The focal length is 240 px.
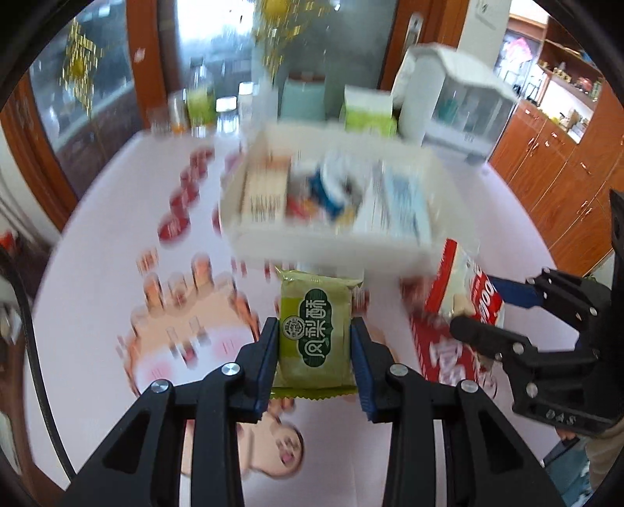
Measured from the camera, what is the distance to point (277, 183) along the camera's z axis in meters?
0.32

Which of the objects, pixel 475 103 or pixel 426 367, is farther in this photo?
pixel 475 103

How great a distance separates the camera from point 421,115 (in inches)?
17.36

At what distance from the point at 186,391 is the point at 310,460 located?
19.9 cm

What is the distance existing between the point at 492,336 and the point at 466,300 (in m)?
0.04

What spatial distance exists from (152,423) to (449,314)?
172 millimetres

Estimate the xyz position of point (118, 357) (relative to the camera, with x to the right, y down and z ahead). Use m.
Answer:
(-0.238, 0.116, 0.210)

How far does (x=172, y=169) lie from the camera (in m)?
0.41

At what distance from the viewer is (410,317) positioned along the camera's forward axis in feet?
0.93

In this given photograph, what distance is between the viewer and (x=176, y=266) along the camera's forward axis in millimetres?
289

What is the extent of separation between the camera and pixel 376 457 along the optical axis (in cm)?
18.7

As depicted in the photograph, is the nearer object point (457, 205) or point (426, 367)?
point (426, 367)

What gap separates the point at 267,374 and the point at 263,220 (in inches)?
9.82

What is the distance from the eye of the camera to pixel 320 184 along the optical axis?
1.124 ft

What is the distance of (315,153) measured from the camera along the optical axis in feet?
1.36

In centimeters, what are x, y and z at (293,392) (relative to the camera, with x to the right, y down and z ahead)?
(-0.8, 6.0, 10.2)

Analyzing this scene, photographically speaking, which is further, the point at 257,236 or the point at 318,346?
the point at 257,236

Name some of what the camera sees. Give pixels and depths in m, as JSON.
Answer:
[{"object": "table", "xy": [109, 242], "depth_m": 0.298}, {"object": "green packet", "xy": [315, 338], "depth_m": 0.109}]
